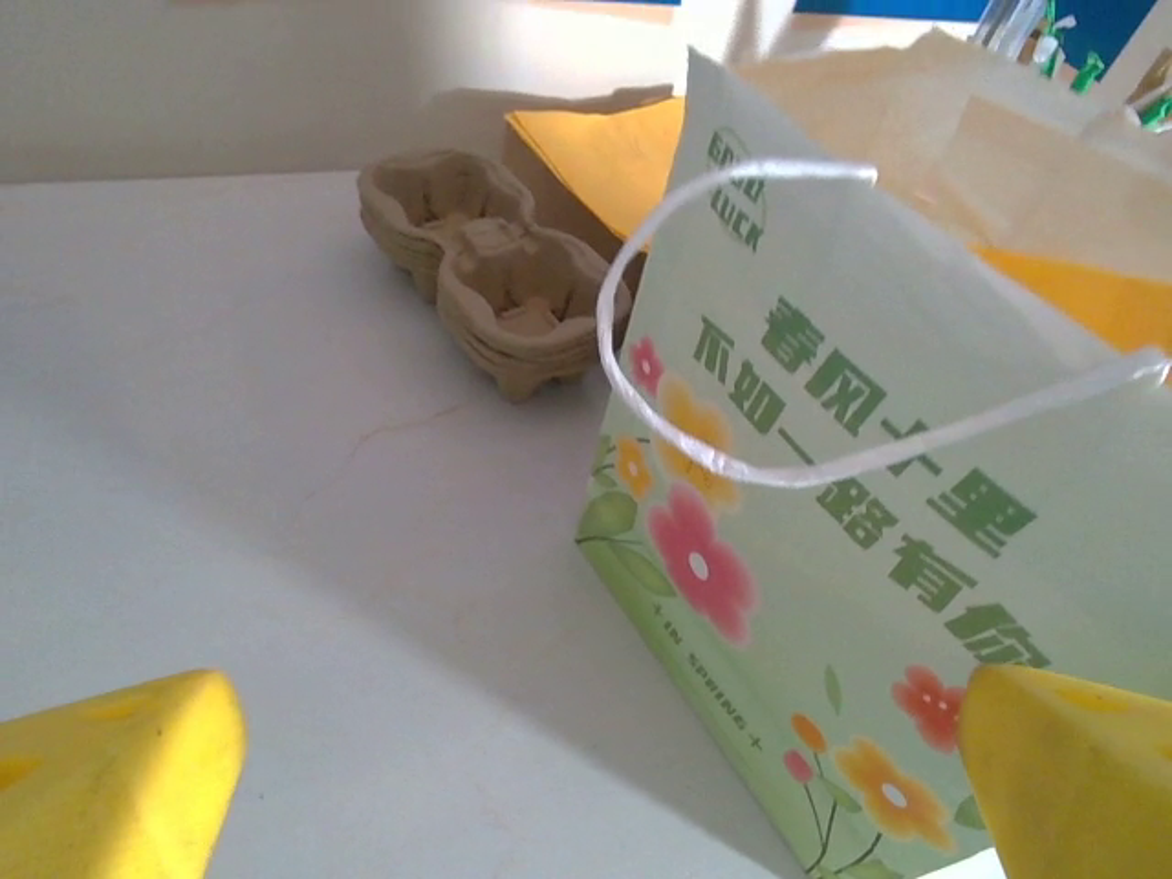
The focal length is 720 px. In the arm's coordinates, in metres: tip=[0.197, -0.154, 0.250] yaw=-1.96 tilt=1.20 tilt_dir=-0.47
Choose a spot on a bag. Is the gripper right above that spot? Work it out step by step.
Bag: pixel (949, 502)
Where the gripper would land: below the picture
Gap right in the picture ≈ 0.094 m
Gap up in the picture ≈ 0.070 m
Picture right, in the arm's axes = (cos(yaw), sin(yaw)) = (cos(-1.96), sin(-1.96)) = (-0.379, -0.925)
Picture up, in the arm's axes = (-sin(yaw), cos(yaw)) = (0.925, -0.379)
Move = gap right × picture right + gap up × picture up = 0.094 × (-0.379, -0.925) + 0.070 × (0.925, -0.379) = (0.029, -0.113) m
Target = tip + move = (0.197, -0.154) + (0.029, -0.113) = (0.226, -0.267) m
Distance to move = √(0.029² + (-0.113)²) = 0.117 m
Lined up (within 0.02 m)? 0.117 ≥ 0.02, so no
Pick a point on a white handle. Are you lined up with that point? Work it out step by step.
White handle: pixel (1145, 365)
Where the gripper would land: below the picture
Gap right in the picture ≈ 0.098 m
Gap up in the picture ≈ 0.061 m
Picture right, in the arm's axes = (cos(yaw), sin(yaw)) = (cos(-1.96), sin(-1.96)) = (-0.379, -0.925)
Picture up, in the arm's axes = (-sin(yaw), cos(yaw)) = (0.925, -0.379)
Move = gap right × picture right + gap up × picture up = 0.098 × (-0.379, -0.925) + 0.061 × (0.925, -0.379) = (0.019, -0.114) m
Target = tip + move = (0.197, -0.154) + (0.019, -0.114) = (0.216, -0.268) m
Distance to move = √(0.019² + (-0.114)²) = 0.116 m
Lined up (within 0.02 m)? 0.116 ≥ 0.02, so no
